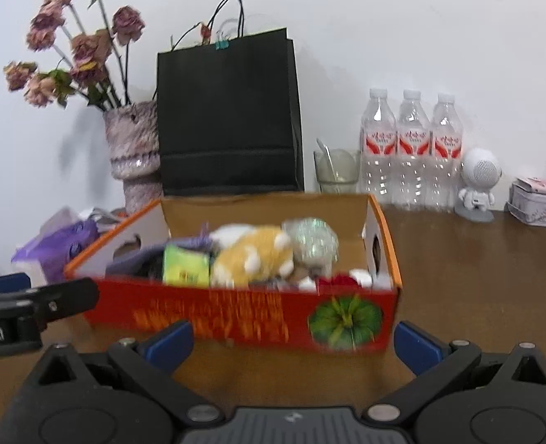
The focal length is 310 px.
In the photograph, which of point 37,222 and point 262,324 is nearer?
point 262,324

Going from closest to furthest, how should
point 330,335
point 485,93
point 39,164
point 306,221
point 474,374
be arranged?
point 474,374 → point 330,335 → point 306,221 → point 485,93 → point 39,164

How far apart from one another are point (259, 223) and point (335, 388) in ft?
0.929

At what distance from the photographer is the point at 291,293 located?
219mm

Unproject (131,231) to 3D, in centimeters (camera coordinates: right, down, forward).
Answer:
(-19.7, 1.0, 39.6)

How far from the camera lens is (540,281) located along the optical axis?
11.25 inches

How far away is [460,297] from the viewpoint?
288mm

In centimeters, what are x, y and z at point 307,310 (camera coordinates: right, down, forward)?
(2.6, 6.6, 22.3)

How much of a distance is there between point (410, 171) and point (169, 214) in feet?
1.385

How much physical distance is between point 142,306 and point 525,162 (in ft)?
2.344

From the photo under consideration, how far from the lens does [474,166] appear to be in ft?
1.499

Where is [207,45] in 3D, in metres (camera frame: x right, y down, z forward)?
(-0.118, -0.310, 0.467)

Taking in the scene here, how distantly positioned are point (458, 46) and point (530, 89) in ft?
0.591

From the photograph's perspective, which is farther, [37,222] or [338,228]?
[37,222]

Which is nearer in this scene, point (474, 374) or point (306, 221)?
point (474, 374)

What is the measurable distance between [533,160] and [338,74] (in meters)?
0.450

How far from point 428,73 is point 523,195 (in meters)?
0.302

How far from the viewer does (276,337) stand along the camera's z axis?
0.794ft

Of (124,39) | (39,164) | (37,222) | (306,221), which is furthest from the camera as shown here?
(37,222)

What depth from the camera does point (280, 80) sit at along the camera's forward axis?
17.44 inches

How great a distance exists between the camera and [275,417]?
5.1 centimetres

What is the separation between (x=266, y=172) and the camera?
0.506 meters

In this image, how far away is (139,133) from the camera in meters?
0.543
